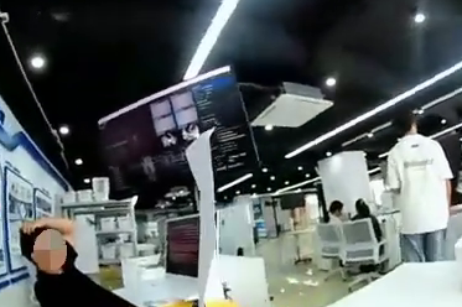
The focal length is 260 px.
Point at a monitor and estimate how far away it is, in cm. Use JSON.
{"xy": [145, 136], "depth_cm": 94.3}
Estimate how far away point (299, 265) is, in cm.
489.9
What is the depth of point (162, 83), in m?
2.963
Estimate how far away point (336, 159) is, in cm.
570.4
